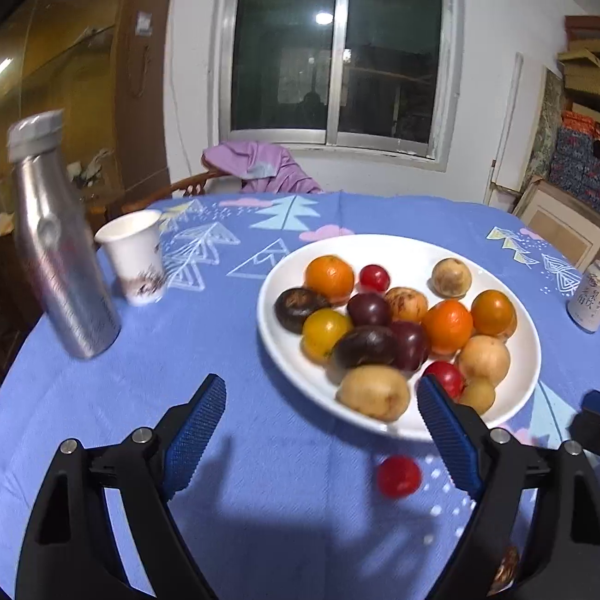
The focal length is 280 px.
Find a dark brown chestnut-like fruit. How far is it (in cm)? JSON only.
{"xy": [295, 305], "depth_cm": 22.5}
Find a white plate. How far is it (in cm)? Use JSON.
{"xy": [408, 259], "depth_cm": 32.4}
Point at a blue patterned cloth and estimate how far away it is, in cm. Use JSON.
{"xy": [282, 513], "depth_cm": 13.0}
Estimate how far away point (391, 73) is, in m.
1.02
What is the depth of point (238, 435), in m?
0.17
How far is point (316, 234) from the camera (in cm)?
38.8
